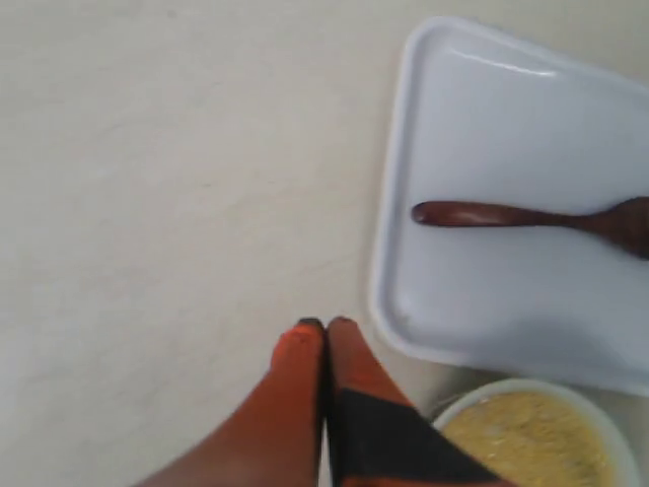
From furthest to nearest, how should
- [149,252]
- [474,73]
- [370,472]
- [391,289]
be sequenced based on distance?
1. [474,73]
2. [391,289]
3. [149,252]
4. [370,472]

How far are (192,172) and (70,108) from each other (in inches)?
2.44

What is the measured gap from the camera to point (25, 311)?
22.7cm

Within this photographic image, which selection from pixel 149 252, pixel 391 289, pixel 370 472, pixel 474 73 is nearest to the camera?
pixel 370 472

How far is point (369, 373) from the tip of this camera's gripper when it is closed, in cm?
3.1

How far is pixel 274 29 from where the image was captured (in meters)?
0.266

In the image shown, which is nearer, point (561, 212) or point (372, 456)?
point (372, 456)

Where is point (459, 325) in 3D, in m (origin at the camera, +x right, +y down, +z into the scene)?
(0.076, 0.058, 0.279)

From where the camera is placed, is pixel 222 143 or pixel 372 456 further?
pixel 222 143

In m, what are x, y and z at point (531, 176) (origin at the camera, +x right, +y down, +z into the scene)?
(0.125, -0.027, 0.300)

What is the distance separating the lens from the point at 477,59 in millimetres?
296

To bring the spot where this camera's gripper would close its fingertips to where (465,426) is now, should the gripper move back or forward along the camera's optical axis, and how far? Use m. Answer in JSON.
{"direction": "forward", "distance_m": 0.106}

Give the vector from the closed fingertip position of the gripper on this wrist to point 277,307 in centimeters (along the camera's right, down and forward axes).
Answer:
(-2.5, 1.3, 13.6)

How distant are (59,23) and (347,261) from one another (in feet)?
0.593

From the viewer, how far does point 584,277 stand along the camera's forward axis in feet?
0.997

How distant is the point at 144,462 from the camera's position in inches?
9.33

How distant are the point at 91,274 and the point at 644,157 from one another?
0.334 meters

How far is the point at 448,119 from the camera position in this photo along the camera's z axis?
11.37 inches

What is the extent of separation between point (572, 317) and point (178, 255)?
229mm

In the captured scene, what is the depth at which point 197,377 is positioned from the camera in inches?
9.63

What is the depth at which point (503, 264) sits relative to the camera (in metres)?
0.290

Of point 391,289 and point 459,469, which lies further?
point 391,289

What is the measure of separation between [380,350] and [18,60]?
226mm

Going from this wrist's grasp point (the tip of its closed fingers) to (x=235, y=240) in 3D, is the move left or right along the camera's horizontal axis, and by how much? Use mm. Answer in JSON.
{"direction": "left", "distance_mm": 46}

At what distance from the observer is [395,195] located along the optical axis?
272mm

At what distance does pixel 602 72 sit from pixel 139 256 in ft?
0.955

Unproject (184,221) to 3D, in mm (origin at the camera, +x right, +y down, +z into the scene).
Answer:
(-69, 0, 247)
